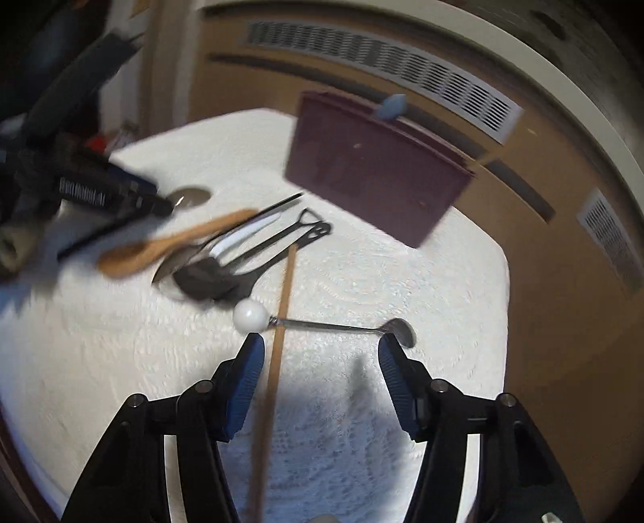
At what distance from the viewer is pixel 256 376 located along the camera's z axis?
10.4 centimetres

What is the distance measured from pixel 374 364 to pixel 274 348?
6.8 centimetres

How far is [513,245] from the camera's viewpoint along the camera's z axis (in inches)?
13.72

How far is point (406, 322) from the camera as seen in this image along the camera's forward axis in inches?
7.35

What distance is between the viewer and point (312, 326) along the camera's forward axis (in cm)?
15.9

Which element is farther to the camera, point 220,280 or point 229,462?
point 220,280

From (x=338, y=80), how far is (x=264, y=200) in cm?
32.3

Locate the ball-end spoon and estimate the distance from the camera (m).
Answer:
(322,326), 0.162 m

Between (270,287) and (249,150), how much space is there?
0.220 m

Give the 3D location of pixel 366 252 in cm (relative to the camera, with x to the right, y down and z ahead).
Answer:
(4.3, -1.9, 22.6)

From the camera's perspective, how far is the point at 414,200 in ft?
0.715

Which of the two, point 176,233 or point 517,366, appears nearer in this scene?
point 176,233

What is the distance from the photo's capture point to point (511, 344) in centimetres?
44.6

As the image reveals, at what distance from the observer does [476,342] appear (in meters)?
0.195

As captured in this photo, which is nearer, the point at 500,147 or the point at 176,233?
the point at 176,233

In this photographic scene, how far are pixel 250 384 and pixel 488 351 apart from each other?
218mm

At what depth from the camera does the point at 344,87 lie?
1.190 ft

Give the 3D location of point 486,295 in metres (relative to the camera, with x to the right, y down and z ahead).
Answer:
(0.197, 0.027, 0.245)

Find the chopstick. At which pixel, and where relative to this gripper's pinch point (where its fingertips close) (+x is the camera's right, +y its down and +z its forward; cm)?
(281, 314), offset (-2.6, -0.9, 3.0)
